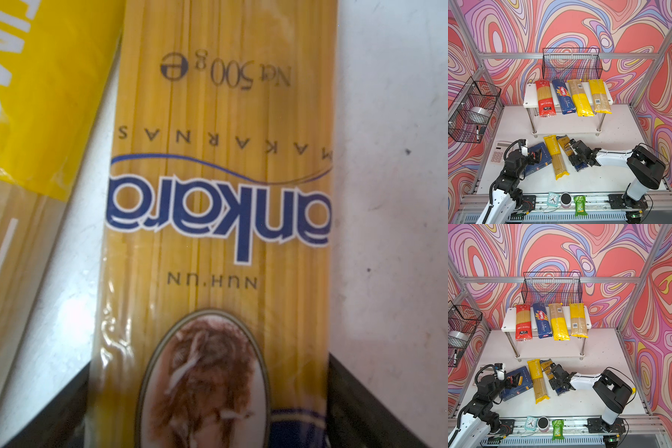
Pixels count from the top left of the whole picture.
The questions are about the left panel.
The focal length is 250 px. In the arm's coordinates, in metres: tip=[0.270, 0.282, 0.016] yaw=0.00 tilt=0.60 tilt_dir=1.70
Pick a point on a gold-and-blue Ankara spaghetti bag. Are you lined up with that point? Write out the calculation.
Gold-and-blue Ankara spaghetti bag: at (213, 194)
Where the gripper would land if it went straight down: (205, 366)
Error right in the image ≈ 0.004 m
Error up in the image ≈ 0.057 m
Image right, in the arm's axes = (cos(yaw), sin(yaw)) = (cos(0.00), sin(0.00)) = (1.000, 0.000)
Image up, in the arm's axes = (-sin(yaw), cos(yaw)) = (0.000, 1.000)
Move = error right * image right + error up * image up = 0.004 * (1.000, 0.000) + 0.057 * (0.000, 1.000) = (0.004, 0.057) m
Goal = tip + move = (0.270, 0.282) + (0.004, 0.057) = (0.274, 0.339) m
Length of the move = sqrt(0.004^2 + 0.057^2) = 0.057 m
Lined up (within 0.02 m)? 0.057 >= 0.02, so no
